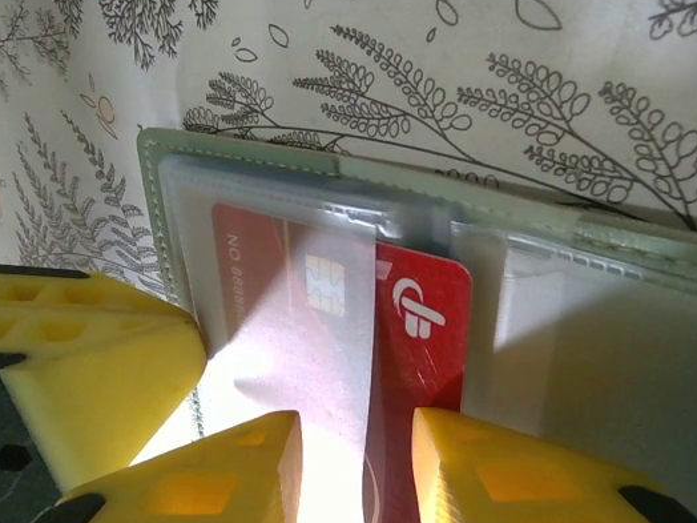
What left-right shift would put the TCP in line with the red credit card located at [422, 289]? Reply in plain English.
I need to move sideways to line up with the red credit card located at [422, 289], and the move is 10 mm to the right.

Based on the hand-eye camera, up or down to aim at the red credit card located at [422, 289]? Reply in plain English.
In the wrist camera frame, the gripper points at the red credit card located at [422, 289] by going up.

